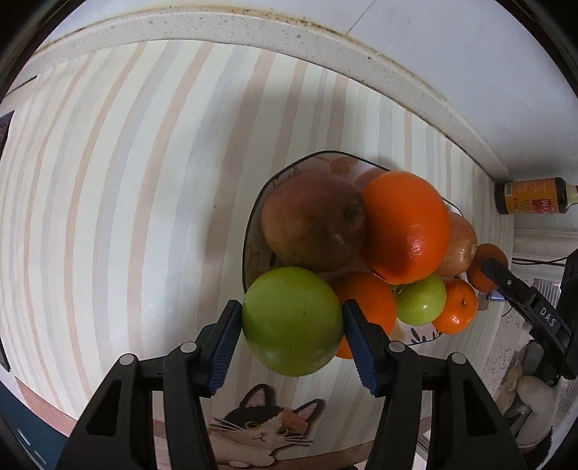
whats closer to the camera the red apple located at x=311, y=220 or the large green apple located at x=292, y=321
Reply in plain English.
=> The large green apple is nearer the lens.
Measure the spot at pixel x=357, y=281 to the large green apple located at x=292, y=321, straight line. In centimeters, please. Round it. Reply in plain English.
=> I'd say 6 centimetres.
What is the distance between the camera and the small green apple located at x=420, y=299 (centimeters)? Round it. Reply in plain English.
=> The depth is 15 centimetres.
Measure the patterned plate located at x=325, y=161 to the red apple located at x=311, y=220, straight line. In centimeters, please. Round it. Reply in plain English.
=> Just about 7 centimetres.
